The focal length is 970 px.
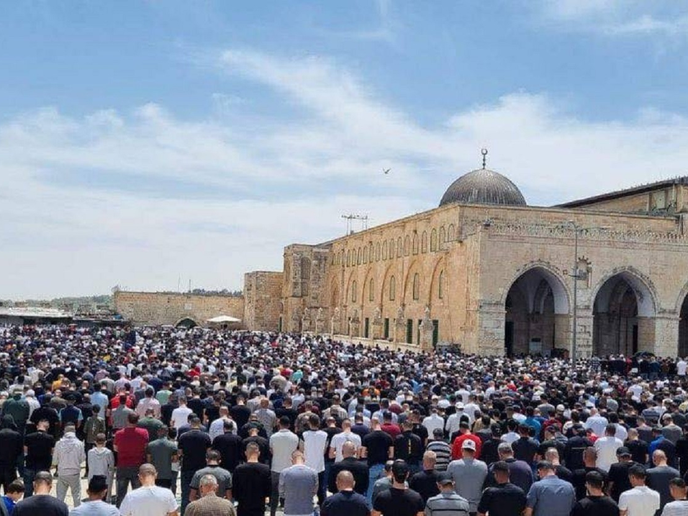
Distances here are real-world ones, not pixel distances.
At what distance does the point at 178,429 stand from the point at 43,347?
1890 centimetres

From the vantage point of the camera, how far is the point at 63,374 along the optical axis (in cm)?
1691

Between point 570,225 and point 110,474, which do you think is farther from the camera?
point 570,225

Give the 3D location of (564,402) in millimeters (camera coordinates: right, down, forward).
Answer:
(3490, 2294, 15344)

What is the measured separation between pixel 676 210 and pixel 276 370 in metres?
30.0

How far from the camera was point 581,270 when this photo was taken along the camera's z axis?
39.6 meters

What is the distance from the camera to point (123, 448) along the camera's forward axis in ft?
31.9

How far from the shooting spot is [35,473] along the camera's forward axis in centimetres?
983

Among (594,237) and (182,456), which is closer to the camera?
(182,456)

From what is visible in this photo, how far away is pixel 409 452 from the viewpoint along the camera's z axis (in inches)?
416

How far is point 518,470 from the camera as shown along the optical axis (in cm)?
843

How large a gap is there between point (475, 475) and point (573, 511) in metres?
1.31

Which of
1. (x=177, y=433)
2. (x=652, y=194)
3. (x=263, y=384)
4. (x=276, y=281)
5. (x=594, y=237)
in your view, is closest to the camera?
(x=177, y=433)

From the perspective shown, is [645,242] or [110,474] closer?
[110,474]

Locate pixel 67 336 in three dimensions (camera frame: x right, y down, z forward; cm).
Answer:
(-1077, 308, 3775)

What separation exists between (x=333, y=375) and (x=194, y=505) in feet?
39.1

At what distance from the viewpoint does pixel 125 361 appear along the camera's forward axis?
73.3 feet

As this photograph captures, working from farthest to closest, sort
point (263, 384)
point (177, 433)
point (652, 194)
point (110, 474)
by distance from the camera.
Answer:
point (652, 194) → point (263, 384) → point (177, 433) → point (110, 474)

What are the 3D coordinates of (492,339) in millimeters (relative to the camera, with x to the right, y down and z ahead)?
(5982, 3286, 39094)

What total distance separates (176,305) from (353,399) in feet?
192

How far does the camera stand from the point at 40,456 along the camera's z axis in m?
9.70

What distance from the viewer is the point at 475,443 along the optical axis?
29.6ft

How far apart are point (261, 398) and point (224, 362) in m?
12.1
